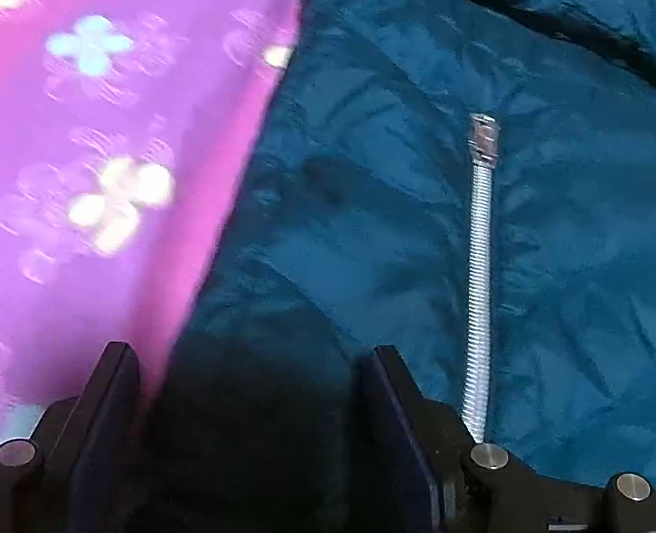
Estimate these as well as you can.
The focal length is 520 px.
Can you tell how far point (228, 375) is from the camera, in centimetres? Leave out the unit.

12.3

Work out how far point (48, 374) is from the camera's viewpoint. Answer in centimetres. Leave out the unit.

12.5

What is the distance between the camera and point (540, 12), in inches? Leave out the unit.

9.9

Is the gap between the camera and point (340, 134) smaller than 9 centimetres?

no

